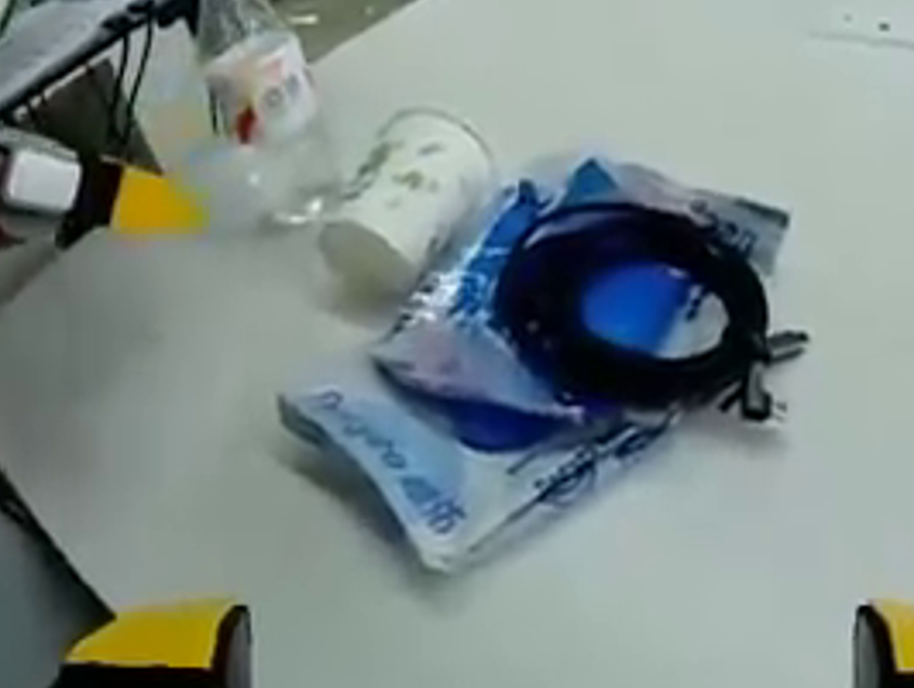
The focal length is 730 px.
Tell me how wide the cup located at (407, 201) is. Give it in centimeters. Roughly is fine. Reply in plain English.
A grasp on the cup located at (407, 201) requires a jaw opening of about 6 cm.
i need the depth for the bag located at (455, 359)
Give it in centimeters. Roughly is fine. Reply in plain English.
The bag located at (455, 359) sits 27 cm from the camera.
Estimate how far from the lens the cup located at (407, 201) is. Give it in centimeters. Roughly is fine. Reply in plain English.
The distance from the camera to the cup located at (407, 201) is 34 cm.
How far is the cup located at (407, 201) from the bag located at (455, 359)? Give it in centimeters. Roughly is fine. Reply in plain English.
Between the cup located at (407, 201) and the bag located at (455, 359), the distance is 10 cm.
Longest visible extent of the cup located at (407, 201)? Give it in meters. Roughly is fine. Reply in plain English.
The real-world length of the cup located at (407, 201) comes to approximately 0.10 m.
